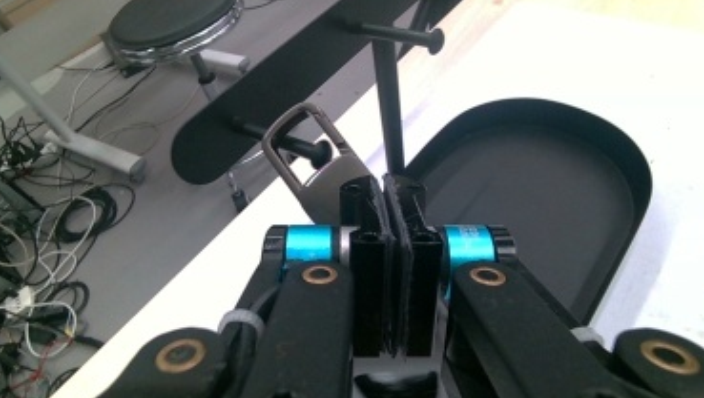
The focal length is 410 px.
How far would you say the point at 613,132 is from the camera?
0.317 meters

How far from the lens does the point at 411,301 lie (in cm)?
8.5

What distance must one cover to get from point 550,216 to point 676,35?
26.8 centimetres

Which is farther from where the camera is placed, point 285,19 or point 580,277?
point 285,19

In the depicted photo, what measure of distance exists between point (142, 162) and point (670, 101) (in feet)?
4.701

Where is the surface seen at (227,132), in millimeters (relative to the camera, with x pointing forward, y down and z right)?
(140, -23, -42)

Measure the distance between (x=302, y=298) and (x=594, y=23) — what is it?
0.506m

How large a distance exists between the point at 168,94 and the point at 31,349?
105.3cm

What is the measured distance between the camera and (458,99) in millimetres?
419

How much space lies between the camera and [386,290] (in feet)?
0.286

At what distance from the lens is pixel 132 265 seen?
3.912ft

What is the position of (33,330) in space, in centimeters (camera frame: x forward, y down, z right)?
(111.2, 36.7, -88.9)

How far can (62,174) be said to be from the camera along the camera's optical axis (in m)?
1.507

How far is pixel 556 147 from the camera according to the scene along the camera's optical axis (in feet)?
1.116

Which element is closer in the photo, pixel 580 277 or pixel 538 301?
pixel 538 301

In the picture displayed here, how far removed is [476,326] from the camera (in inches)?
2.58

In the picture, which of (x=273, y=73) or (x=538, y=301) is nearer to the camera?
(x=538, y=301)

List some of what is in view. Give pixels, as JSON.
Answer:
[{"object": "metal carabiner clip", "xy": [308, 151]}]
